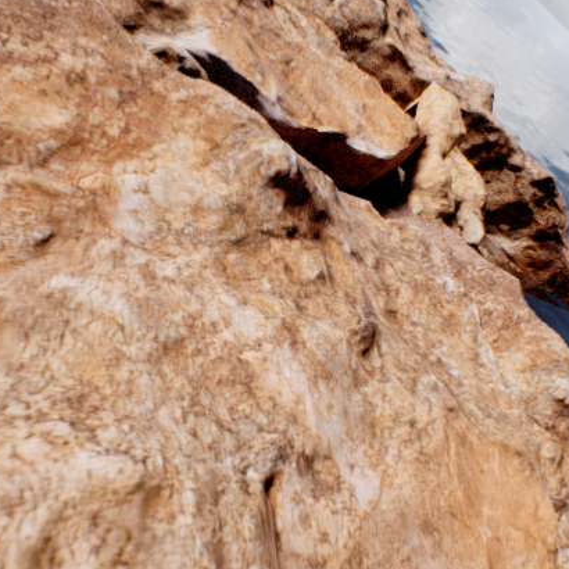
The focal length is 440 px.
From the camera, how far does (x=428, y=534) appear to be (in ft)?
51.0

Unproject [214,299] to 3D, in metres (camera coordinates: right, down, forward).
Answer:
(-2.62, 0.54, 17.23)

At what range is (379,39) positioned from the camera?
50.1 metres

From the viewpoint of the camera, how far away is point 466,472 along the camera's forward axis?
17311 millimetres

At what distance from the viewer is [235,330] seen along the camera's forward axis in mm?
16611

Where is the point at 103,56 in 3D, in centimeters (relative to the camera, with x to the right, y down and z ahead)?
(-784, -1001, 1994)

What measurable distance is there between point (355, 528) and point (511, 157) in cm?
5353

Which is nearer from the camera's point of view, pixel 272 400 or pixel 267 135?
pixel 272 400

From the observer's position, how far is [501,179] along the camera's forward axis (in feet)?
181

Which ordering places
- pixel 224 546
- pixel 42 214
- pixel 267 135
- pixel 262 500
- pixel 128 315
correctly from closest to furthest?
pixel 224 546
pixel 262 500
pixel 128 315
pixel 42 214
pixel 267 135

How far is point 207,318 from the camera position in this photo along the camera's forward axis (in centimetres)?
1652

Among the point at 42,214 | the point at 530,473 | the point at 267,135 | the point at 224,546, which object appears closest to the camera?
the point at 224,546

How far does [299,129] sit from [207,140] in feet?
31.3

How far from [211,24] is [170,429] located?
23.8m

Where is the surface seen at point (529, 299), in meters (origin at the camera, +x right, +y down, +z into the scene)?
(31.45, 1.81, 54.79)

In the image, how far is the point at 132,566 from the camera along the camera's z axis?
32.2ft

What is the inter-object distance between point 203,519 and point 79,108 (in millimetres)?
16009

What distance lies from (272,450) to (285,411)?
1.53 meters

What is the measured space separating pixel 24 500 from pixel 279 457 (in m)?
6.89

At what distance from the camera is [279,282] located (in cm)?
1985

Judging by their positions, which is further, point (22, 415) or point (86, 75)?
point (86, 75)

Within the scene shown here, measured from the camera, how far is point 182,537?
1059 cm
